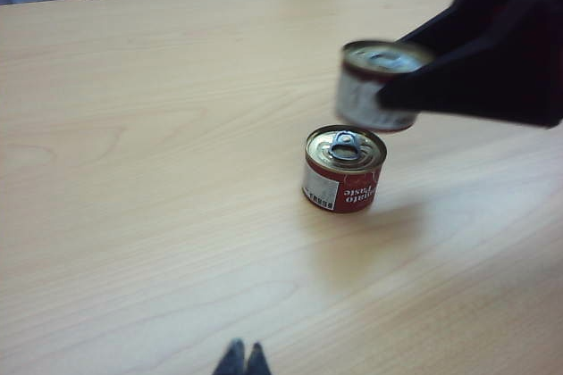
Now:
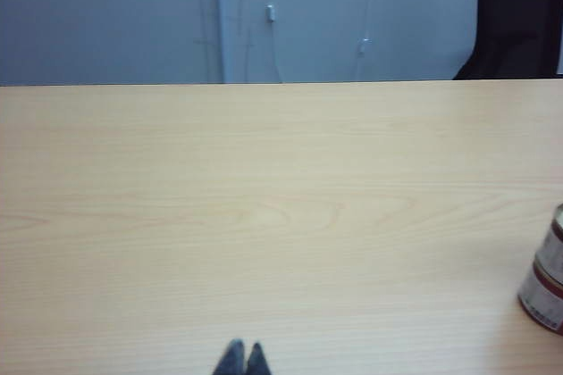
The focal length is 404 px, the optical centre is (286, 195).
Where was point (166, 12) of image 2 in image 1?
out of view
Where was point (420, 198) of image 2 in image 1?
[213, 107]
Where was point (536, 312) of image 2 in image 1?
[314, 197]
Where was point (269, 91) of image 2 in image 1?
[38, 8]
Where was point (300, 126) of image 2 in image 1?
[76, 45]
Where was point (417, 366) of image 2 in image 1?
[198, 279]
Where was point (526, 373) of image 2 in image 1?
[305, 256]
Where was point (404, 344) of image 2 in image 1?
[186, 260]
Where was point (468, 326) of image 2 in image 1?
[253, 225]
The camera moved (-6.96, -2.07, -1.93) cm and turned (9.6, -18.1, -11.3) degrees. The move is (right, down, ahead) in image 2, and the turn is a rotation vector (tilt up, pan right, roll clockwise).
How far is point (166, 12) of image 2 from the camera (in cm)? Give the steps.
Same point in image 1: out of view, so can't triangulate
Depth ≈ 170.8 cm
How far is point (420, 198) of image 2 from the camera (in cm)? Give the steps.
Same point in image 1: (213, 107)
Lens distortion: small
Without the rotation = (213, 107) rotated by (-9.6, 18.1, 11.3) degrees = (353, 176)
Parallax in x = 353 - 420 = -67 px
Pixels from centre = 353 - 286 = 67 px
Depth = (focal length · move right - pixels from centre · move ahead) / parallax = (404 · (-6.96) - 67 · (-1.93)) / (-67) = (-2811.84 - (-129.31)) / (-67) = -2682.53 / (-67) = 40.0 cm
